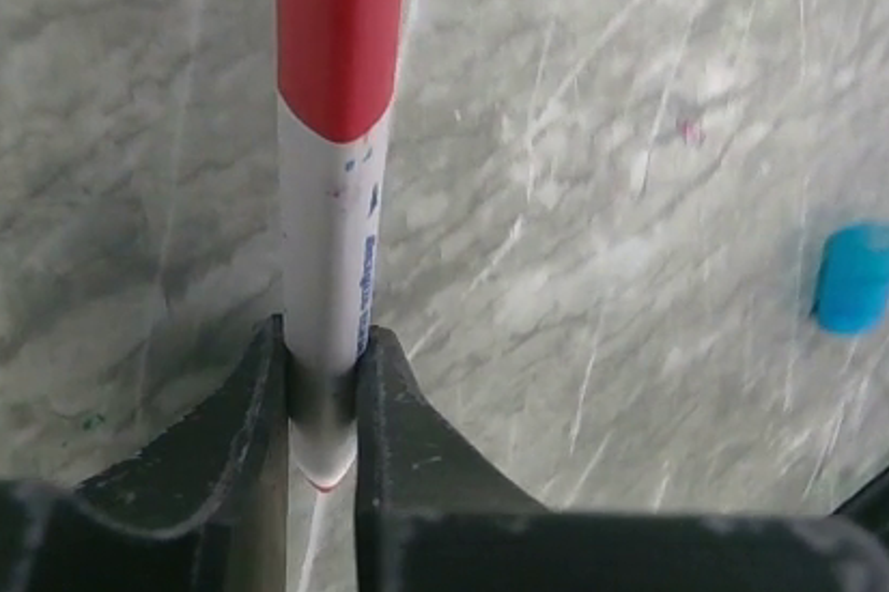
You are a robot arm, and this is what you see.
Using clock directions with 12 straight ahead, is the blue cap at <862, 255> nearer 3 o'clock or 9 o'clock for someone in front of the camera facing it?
9 o'clock.
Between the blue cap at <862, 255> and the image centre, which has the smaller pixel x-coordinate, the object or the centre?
The centre.
